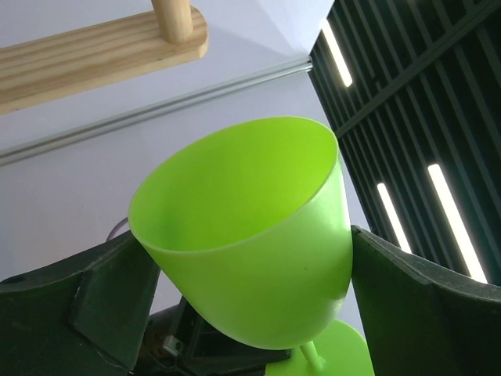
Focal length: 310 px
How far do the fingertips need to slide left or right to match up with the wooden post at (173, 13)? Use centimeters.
Just about 6.5 cm to the left.
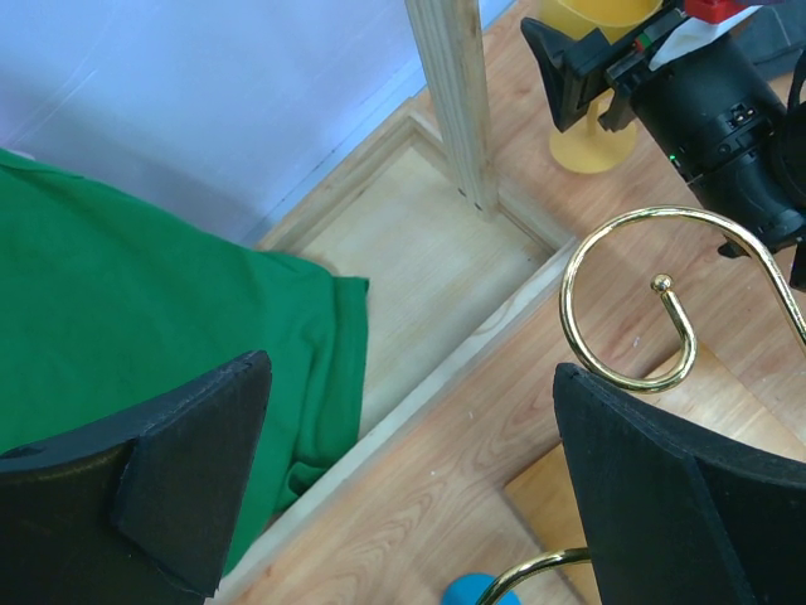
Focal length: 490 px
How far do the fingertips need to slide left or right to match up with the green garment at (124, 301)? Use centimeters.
Just about 19.4 cm to the left.
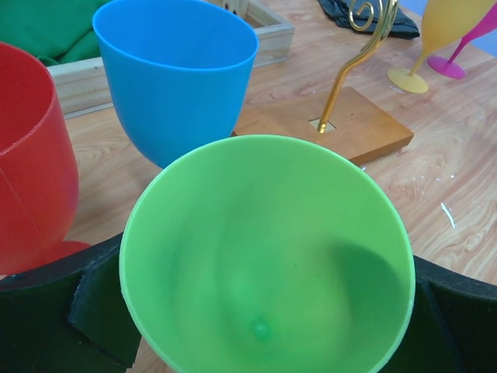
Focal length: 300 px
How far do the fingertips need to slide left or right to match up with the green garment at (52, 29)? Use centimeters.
Just about 22.4 cm to the left.
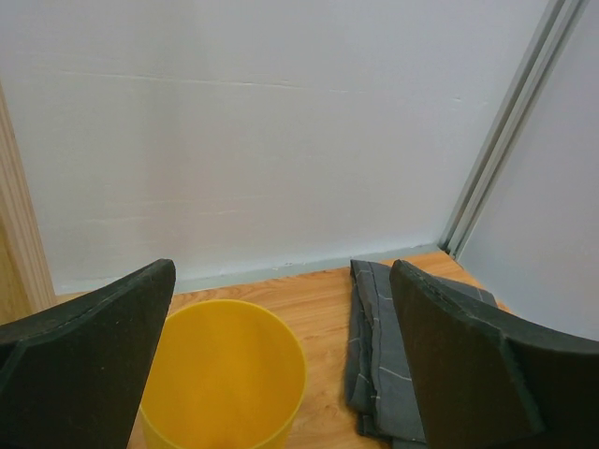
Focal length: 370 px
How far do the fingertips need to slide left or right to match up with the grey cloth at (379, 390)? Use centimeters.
Just about 8.0 cm to the right.
